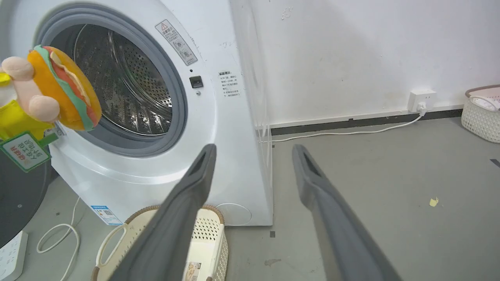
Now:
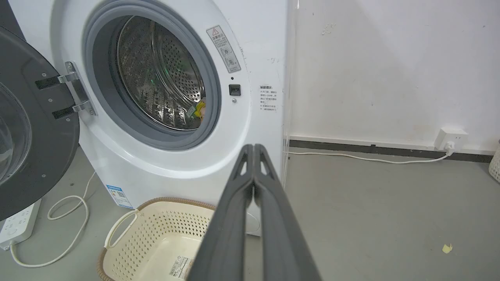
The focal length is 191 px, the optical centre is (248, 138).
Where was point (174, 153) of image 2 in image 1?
[151, 158]
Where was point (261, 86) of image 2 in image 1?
[219, 73]
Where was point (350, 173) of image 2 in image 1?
[333, 149]
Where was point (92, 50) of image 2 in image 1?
hidden
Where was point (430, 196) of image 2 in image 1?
[411, 157]
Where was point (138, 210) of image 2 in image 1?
[126, 223]
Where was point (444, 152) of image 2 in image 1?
[418, 113]
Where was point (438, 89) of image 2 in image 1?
[400, 54]
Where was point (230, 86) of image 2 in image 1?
[191, 78]
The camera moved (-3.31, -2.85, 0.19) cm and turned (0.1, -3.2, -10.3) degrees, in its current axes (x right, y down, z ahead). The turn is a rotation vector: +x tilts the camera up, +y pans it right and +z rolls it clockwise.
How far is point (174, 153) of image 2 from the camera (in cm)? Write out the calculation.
Match in image 1: (151, 158)
Lens distortion: small
Without the rotation = (151, 158) rotated by (-0.1, 3.2, 10.3) degrees = (162, 142)
Parallax in x = 162 - 174 = -12 px
Pixels from centre = 162 - 248 = -86 px
Depth = (focal length × move right - pixels from centre × move ahead) / parallax = (191 × (-3.31) - (-86) × 0.19) / (-12) = (-632.21 - (-16.34)) / (-12) = -615.87 / (-12) = 51.3 cm
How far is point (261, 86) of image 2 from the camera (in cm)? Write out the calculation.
Match in image 1: (219, 73)
Lens distortion: small
Without the rotation = (219, 73) rotated by (-0.1, 3.2, 10.3) degrees = (242, 71)
Parallax in x = 242 - 261 = -19 px
Pixels from centre = 242 - 248 = -6 px
Depth = (focal length × move right - pixels from centre × move ahead) / parallax = (191 × (-3.31) - (-6) × 0.19) / (-19) = (-632.21 - (-1.14)) / (-19) = -631.07 / (-19) = 33.2 cm
